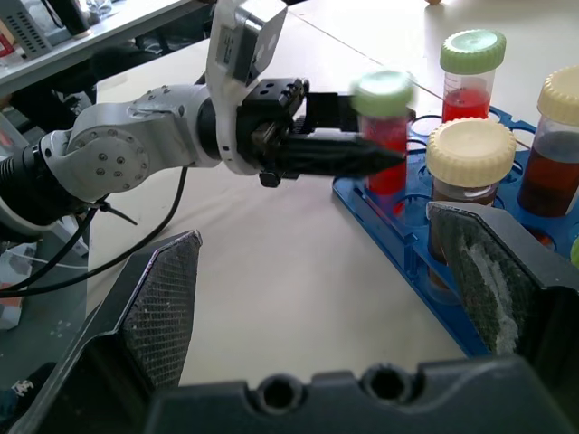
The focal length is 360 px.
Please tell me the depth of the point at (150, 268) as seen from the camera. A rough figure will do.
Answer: About 7 cm from the camera.
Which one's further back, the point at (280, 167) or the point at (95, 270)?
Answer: Farther: the point at (95, 270)
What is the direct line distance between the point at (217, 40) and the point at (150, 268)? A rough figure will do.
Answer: Just about 16 cm.
